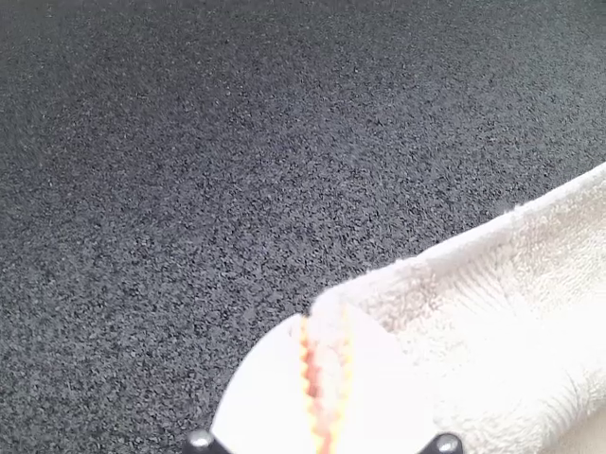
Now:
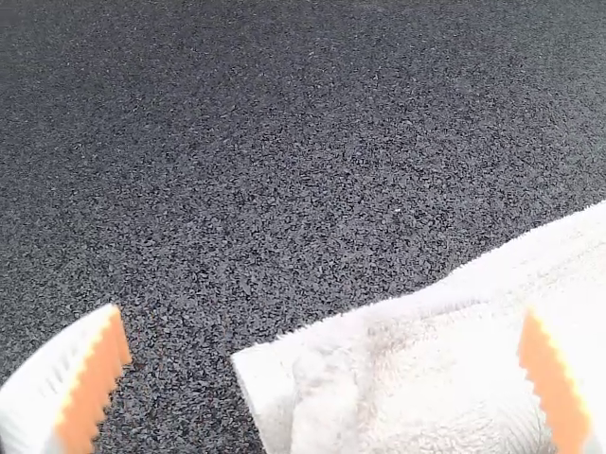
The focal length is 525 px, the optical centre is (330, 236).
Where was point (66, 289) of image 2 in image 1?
out of view
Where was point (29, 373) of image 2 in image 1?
on the gripper
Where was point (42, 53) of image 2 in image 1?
[15, 162]
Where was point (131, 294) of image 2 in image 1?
out of view
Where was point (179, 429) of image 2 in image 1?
out of view
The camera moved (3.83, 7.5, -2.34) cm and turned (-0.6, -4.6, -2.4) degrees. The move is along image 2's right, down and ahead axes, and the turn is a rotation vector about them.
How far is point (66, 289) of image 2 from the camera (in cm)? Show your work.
Same point in image 1: out of view, so can't triangulate
Depth ≈ 20.0 cm
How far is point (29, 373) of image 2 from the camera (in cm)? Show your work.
Same point in image 1: it moves with the camera, so can't triangulate
Depth ≈ 8.6 cm
